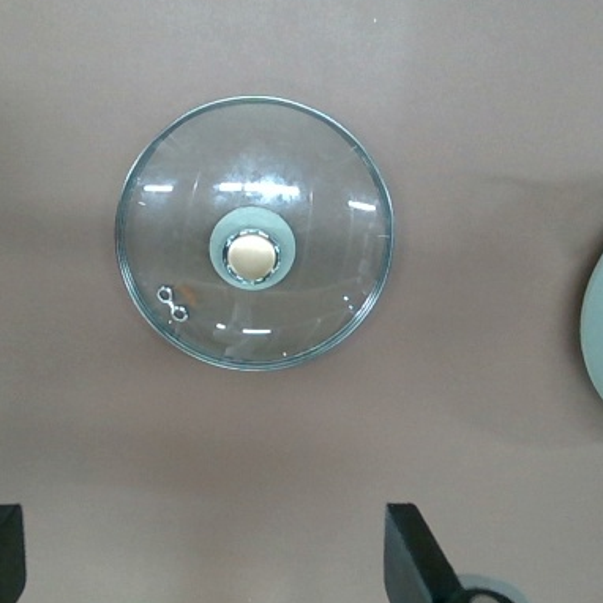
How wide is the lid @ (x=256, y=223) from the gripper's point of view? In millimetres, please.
238 millimetres
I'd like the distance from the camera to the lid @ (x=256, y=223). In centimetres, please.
49.5 centimetres
